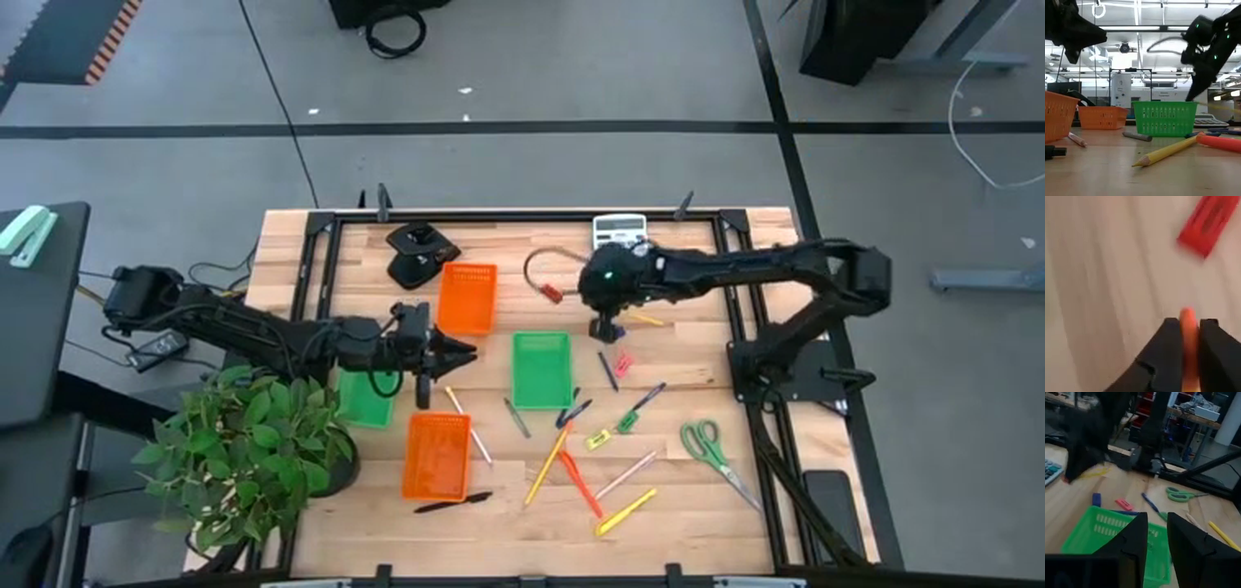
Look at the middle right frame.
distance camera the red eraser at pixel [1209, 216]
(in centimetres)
It's about 19.9 cm away.
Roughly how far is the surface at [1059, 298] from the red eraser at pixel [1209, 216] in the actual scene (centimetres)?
About 10.3 cm, straight-line.
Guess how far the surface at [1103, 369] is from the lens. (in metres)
That's 0.183 m.
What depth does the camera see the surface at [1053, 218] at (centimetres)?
It's 19.7 cm away.
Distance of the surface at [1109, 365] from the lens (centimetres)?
I'd estimate 18.4 cm.
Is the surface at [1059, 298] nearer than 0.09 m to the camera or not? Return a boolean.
false
